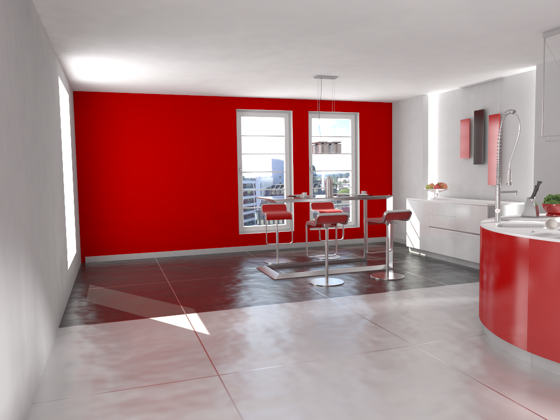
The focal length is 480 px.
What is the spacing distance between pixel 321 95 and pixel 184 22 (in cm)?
425

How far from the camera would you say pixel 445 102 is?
26.0 ft

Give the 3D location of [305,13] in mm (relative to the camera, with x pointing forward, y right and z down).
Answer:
(3921, 206, -1585)

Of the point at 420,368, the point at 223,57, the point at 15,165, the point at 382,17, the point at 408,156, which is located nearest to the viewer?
the point at 15,165

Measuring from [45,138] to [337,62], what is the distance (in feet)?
10.9

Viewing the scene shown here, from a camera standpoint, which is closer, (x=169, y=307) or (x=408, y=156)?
(x=169, y=307)

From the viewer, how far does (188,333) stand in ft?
13.2

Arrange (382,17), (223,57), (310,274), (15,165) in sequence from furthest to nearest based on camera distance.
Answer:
(310,274)
(223,57)
(382,17)
(15,165)

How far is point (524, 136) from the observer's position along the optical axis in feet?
21.2

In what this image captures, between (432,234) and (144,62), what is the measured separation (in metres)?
4.69

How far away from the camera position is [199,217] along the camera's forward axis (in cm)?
800

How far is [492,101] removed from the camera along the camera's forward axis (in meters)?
6.96

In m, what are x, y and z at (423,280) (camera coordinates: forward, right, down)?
(5.84, 1.72, 0.85)

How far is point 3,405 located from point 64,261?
3.01 meters

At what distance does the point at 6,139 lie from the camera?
245 cm

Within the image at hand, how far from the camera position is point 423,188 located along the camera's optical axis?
827cm

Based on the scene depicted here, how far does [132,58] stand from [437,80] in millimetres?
4159

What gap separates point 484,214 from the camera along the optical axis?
625 centimetres

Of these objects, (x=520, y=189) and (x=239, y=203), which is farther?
(x=239, y=203)

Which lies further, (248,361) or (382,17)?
(382,17)

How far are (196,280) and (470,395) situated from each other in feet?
12.8

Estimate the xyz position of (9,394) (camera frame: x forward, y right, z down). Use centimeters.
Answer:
(226, -126, 86)

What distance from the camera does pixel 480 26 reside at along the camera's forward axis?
4346 millimetres
